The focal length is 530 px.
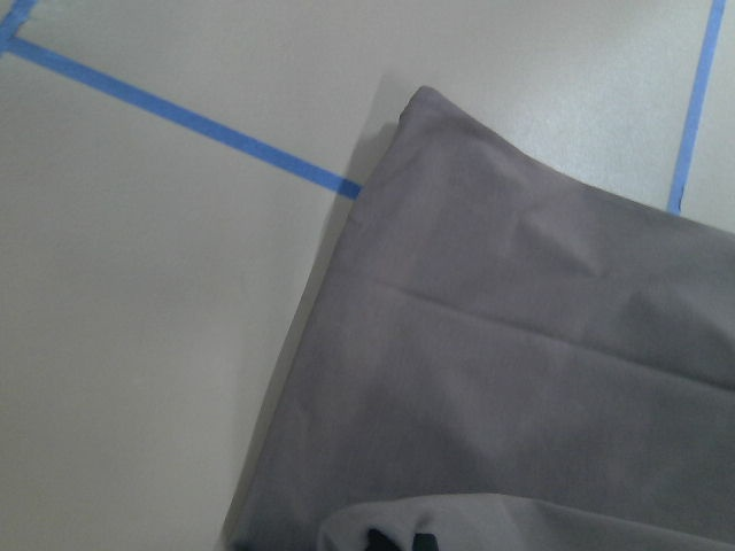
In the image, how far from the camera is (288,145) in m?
0.303

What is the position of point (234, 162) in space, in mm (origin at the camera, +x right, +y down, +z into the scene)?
(-74, -64, 296)

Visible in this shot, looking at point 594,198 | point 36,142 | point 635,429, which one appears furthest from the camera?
point 594,198

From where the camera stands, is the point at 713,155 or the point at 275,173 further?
the point at 713,155

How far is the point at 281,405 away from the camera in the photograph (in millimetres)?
277

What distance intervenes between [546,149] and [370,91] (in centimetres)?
11.5

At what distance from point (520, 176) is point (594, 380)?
12.8 cm

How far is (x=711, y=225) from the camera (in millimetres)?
347

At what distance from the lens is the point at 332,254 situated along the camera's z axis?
11.60 inches

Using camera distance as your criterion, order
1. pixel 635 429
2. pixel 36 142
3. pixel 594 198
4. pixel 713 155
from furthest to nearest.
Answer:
pixel 713 155 > pixel 594 198 > pixel 635 429 > pixel 36 142

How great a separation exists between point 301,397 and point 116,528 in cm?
10.6

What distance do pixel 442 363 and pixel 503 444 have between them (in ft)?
0.183

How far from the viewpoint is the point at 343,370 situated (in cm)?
28.6

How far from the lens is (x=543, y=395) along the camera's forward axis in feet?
0.997

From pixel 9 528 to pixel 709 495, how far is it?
1.217 ft

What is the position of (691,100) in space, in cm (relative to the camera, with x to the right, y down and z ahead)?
(22.1, -12.1, 36.2)

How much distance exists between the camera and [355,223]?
0.984 ft

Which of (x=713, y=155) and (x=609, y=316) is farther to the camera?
(x=713, y=155)

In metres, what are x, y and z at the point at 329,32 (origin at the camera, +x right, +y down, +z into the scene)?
(-0.023, -0.148, 0.320)

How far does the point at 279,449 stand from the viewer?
0.898 feet

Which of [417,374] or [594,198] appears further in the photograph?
[594,198]

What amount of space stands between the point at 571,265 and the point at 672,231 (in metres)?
0.077

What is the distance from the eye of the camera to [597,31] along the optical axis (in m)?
0.357
